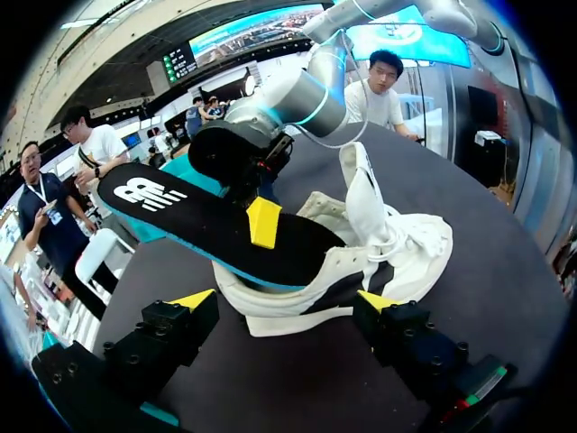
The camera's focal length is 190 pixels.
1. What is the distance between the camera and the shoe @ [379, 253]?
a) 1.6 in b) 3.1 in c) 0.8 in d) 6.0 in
d
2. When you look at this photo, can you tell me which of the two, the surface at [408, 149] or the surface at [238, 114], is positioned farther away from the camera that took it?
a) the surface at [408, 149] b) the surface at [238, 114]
a
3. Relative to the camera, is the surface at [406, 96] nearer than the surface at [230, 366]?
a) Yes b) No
b
